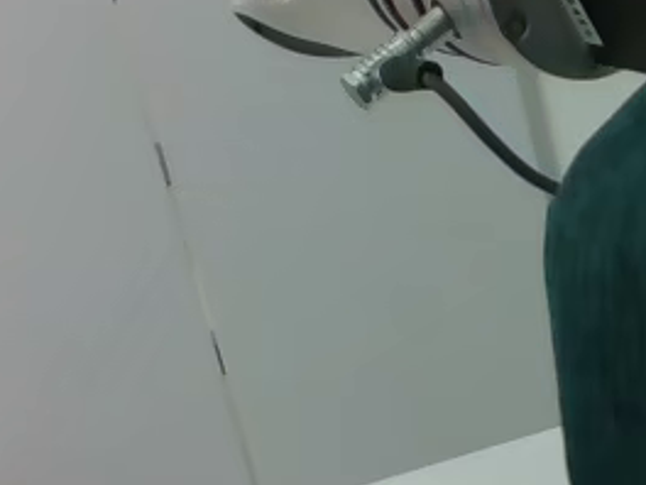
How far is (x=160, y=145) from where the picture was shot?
1405 mm

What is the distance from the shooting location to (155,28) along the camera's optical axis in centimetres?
138.9

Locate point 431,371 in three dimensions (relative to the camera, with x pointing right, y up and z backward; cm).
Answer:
(10.5, -12.5, -144.4)

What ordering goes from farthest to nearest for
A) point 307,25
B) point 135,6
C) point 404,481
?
1. point 135,6
2. point 404,481
3. point 307,25

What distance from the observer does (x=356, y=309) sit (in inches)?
56.42

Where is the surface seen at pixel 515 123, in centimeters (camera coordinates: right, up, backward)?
(17.5, 11.0, -135.9)

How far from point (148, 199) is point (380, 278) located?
22.6cm

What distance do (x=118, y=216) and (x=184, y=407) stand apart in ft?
0.625

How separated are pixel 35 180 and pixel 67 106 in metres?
0.073

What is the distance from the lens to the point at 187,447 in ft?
4.736

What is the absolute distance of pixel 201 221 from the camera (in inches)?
55.75

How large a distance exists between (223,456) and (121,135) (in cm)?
31.7

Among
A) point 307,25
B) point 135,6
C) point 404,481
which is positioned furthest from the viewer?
point 135,6

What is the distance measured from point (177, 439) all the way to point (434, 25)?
43.27 inches

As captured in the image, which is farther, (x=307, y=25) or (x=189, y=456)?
(x=189, y=456)

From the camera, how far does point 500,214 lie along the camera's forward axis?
1423 mm

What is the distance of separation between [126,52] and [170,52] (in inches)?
1.52

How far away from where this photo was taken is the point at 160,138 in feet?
4.607

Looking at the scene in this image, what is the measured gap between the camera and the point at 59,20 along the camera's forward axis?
138.6 cm

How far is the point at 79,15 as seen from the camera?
54.58 inches

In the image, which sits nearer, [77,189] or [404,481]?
[404,481]

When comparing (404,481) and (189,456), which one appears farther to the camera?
(189,456)

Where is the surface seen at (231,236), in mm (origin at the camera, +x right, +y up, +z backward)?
(-85, 5, -1419)
